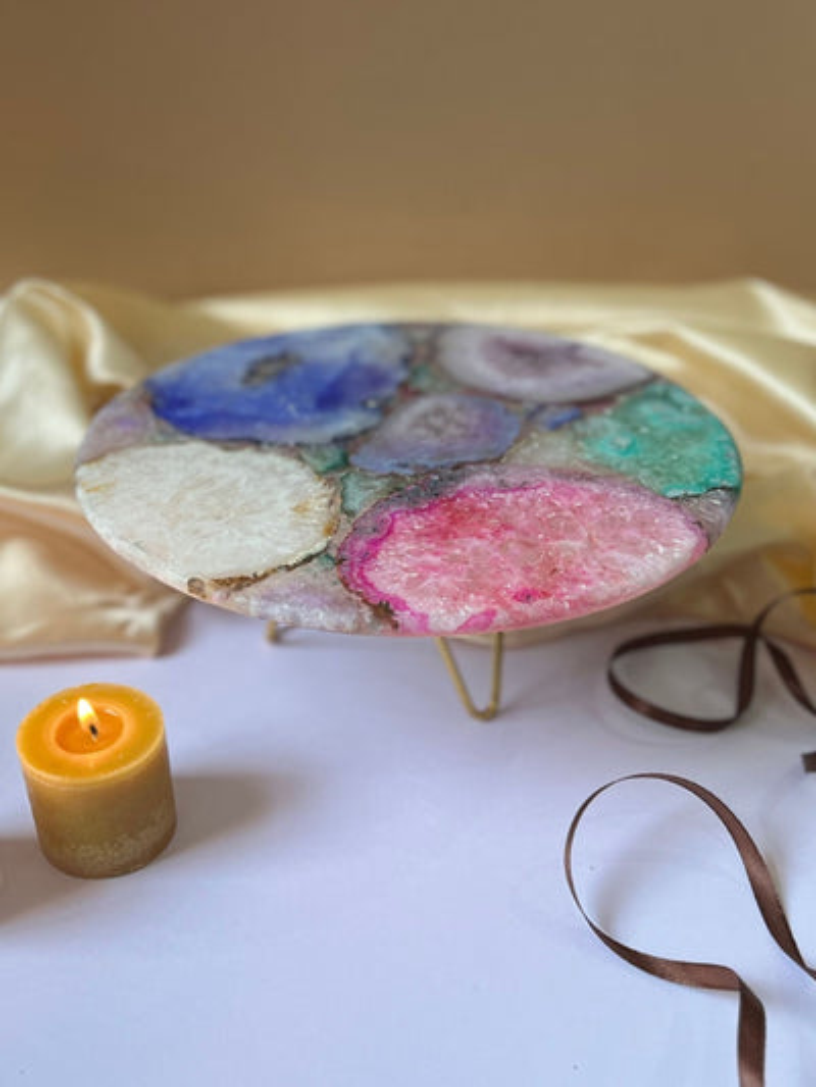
Estimate, in the real 3D scene, the distance from the pink agate slice at (515,551) to the blue agate slice at (286,386). Tell me briefly.
Looks like 17 centimeters.

Estimate the distance that separates the white agate slice at (207,510) and the lit candle at (98,780). Tell me briefly.
My estimate is 10 centimeters.

How much distance separates the camera from the pink agate slice at (515,551)? Tell me briefly.
Depth: 67 centimeters.

The lit candle at (98,780) or the blue agate slice at (286,386), which one's closer? Tell me briefly.
The lit candle is closer.

What's the range from the camera to the round agate cake stand at (409,478)? Tell me briefly.
Estimated at 72 centimeters.

Determine the distance from the round agate cake stand at (409,478) to point (670,357). Tell me briefly.
22 centimeters or so.

